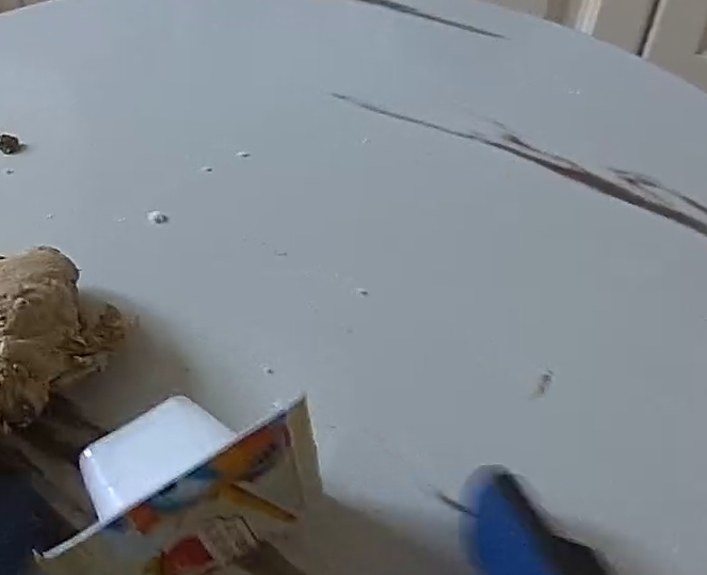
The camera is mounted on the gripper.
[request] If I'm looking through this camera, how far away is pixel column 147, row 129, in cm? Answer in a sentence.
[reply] The estimated depth of pixel column 147, row 129 from the camera is 18.5 cm.
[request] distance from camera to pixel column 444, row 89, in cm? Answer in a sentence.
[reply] The z-distance from the camera to pixel column 444, row 89 is 21.1 cm.
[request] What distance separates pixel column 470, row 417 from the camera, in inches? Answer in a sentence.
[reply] The camera is separated from pixel column 470, row 417 by 5.3 in.
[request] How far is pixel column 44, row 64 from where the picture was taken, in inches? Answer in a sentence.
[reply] Looking through the camera, pixel column 44, row 64 is about 8.1 in away.
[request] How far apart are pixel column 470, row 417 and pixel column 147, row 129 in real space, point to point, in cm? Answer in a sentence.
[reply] Taking depth into account, pixel column 470, row 417 and pixel column 147, row 129 are 12.3 cm apart.
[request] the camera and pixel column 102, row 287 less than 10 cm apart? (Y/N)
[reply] N.
